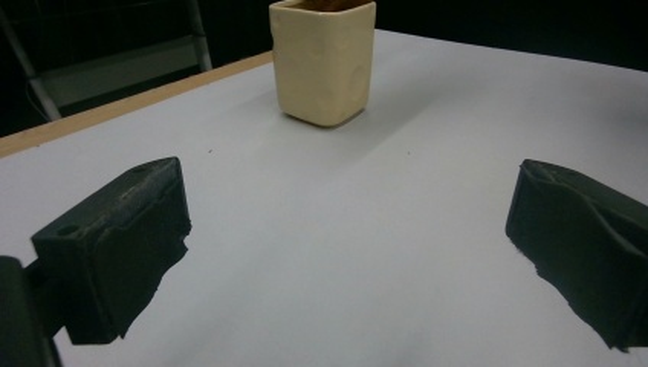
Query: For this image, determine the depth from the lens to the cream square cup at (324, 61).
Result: 295 millimeters.
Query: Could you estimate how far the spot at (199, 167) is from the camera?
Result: 288 millimeters.
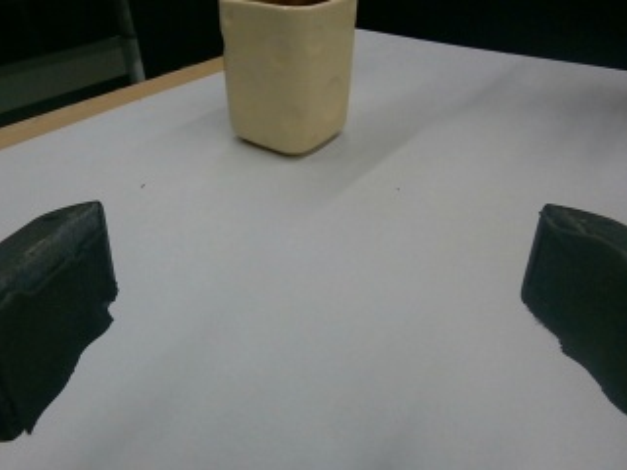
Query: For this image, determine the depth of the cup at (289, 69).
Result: 292 millimeters.
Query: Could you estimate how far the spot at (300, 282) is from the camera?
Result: 230 millimeters.
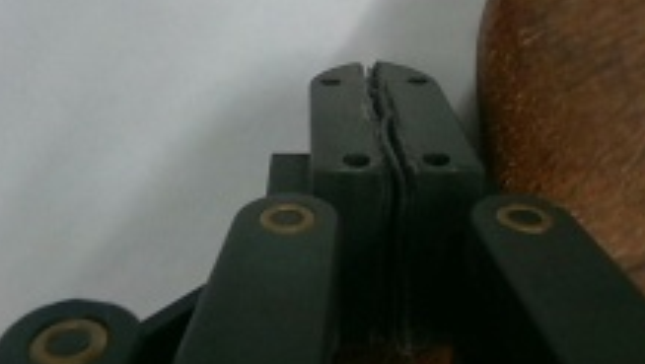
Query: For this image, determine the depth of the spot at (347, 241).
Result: 84 millimeters.
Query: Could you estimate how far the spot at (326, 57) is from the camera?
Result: 113 millimeters.
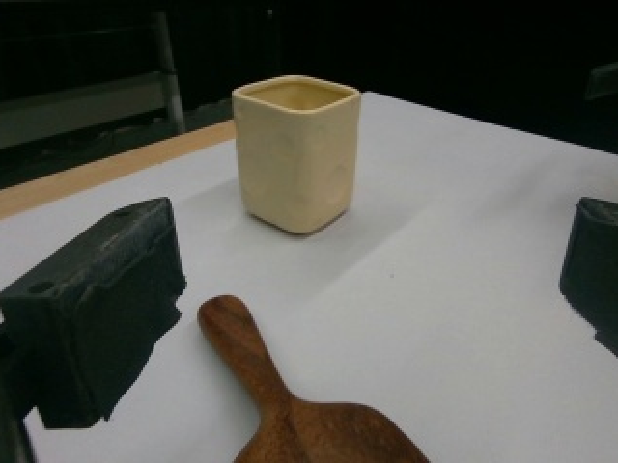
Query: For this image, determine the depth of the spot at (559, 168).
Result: 474 millimeters.
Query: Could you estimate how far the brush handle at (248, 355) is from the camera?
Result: 221 millimeters.
